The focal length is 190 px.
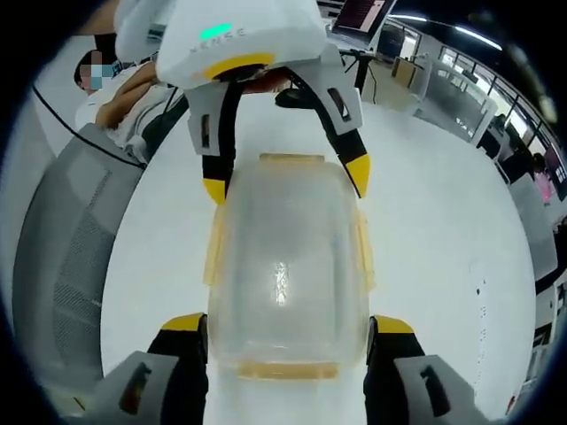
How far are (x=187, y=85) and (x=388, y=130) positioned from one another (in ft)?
1.314

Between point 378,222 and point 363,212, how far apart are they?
0.024 metres

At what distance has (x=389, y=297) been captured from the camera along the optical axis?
0.173m

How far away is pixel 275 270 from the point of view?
13.1 centimetres

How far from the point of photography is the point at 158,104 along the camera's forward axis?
527 mm

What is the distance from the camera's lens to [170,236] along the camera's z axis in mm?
209

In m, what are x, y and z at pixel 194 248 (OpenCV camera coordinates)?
(-0.106, 0.026, 0.202)

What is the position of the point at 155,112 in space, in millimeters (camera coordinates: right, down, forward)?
(-526, -468, 521)

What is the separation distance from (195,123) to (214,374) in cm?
22.7

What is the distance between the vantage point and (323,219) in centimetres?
14.2

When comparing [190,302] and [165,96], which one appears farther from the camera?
[165,96]

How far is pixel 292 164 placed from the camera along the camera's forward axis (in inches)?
6.31

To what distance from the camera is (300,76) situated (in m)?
0.084

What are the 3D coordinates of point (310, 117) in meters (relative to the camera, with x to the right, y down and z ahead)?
(0.053, -0.220, 0.329)

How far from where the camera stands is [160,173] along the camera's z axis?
0.263 m

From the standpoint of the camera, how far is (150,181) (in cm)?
25.6

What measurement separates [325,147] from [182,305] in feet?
0.993

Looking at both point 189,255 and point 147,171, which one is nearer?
point 189,255

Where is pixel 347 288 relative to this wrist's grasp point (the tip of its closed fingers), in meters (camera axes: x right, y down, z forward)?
(0.035, -0.010, -0.003)

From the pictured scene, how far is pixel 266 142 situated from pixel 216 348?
0.291 meters

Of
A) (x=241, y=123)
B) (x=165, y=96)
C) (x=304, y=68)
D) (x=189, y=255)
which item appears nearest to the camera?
(x=304, y=68)

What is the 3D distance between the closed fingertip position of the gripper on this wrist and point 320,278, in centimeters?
2.3

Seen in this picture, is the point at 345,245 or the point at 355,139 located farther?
the point at 345,245

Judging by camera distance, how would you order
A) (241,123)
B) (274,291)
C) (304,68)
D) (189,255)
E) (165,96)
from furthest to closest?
(165,96) → (241,123) → (189,255) → (274,291) → (304,68)

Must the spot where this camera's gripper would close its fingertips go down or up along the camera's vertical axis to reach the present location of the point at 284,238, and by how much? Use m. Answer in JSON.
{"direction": "up", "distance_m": 0.046}

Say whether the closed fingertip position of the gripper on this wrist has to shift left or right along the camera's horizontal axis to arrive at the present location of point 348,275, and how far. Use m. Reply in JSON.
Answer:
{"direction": "right", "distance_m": 0.035}

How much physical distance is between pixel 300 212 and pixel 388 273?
0.132 metres
